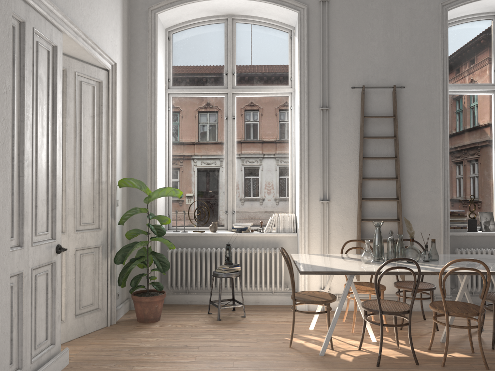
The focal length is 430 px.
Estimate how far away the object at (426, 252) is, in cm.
423.3
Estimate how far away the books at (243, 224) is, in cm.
572.3
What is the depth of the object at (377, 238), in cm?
436.6
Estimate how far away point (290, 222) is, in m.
5.724
